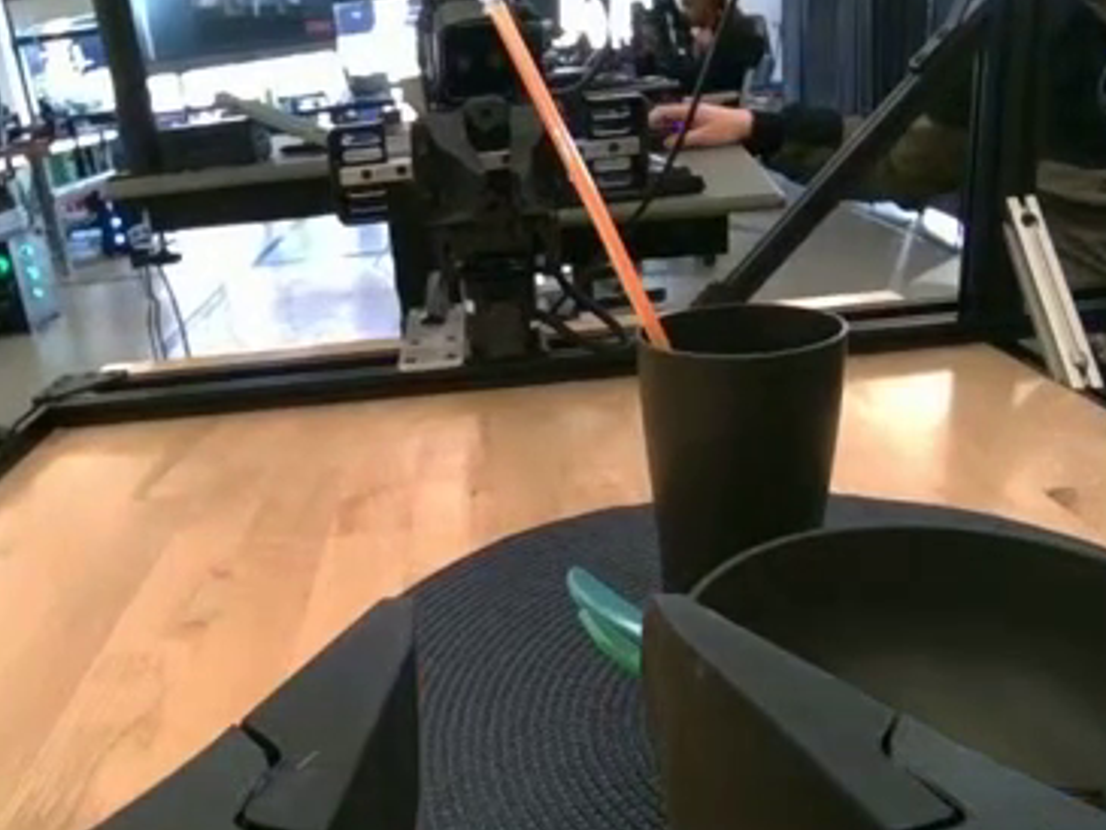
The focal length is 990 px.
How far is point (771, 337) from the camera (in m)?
0.393
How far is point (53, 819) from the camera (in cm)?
35.5
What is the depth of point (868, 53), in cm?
482.6
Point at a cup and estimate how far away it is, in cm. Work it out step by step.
Position in the image: (743, 386)
Edges: (646, 449), (834, 449)
Apparent span = 834 - 646 = 188 px
Physical span ≈ 6.7 cm
Depth = focal length × physical span / apparent span = 990 × 6.7 / 188 = 35.3 cm
